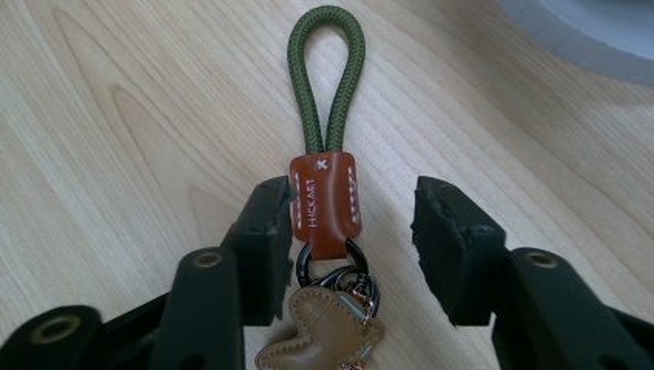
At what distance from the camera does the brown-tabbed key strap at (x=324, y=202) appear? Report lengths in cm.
12.2 cm
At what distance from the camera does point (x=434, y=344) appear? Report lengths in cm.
12.6 cm
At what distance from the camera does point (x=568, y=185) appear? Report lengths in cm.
13.1 cm
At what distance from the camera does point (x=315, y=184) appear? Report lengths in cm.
12.2 cm
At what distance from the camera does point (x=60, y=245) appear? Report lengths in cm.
13.8 cm
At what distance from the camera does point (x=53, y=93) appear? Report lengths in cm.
14.8 cm
